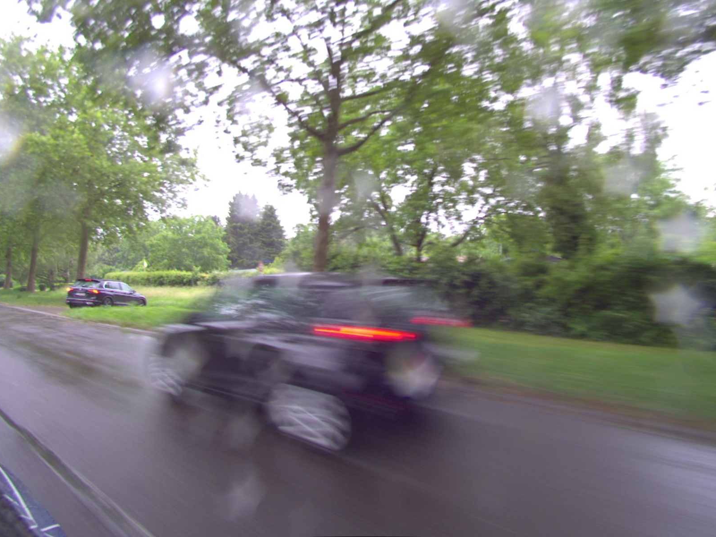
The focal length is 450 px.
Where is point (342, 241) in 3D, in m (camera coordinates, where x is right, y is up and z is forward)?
(-1.04, 1.74, 29.42)

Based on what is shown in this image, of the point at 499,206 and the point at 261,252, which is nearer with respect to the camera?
the point at 499,206

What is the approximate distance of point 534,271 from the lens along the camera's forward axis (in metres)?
18.1

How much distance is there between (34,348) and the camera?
983 cm

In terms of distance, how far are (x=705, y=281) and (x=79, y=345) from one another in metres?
17.9

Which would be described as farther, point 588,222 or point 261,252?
point 261,252

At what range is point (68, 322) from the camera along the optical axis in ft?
54.0

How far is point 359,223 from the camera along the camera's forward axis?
93.8ft

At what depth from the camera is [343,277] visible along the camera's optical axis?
3794 millimetres

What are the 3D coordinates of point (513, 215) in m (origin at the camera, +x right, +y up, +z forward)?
(8.86, 2.92, 25.25)

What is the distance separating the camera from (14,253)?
5441 cm

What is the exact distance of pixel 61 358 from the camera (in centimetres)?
864

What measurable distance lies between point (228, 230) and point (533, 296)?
67.1 m

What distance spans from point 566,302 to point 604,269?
6.18 ft

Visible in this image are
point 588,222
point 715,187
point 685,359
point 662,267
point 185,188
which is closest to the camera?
point 685,359

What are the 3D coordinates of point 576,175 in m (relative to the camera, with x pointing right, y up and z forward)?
(8.08, 3.36, 16.34)

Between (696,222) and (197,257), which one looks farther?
(197,257)

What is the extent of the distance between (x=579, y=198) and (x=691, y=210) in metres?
13.2

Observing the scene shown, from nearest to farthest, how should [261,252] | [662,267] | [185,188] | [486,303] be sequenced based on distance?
[662,267] < [486,303] < [185,188] < [261,252]

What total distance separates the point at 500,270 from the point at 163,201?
22.2 metres

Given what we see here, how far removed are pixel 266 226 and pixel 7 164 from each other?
5204cm

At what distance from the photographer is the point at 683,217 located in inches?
1012

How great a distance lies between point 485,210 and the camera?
25.3m
